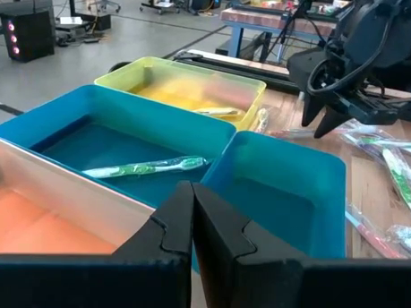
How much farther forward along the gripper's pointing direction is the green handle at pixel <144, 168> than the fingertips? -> About 10.2 inches along the axis.
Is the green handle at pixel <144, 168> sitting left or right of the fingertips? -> left
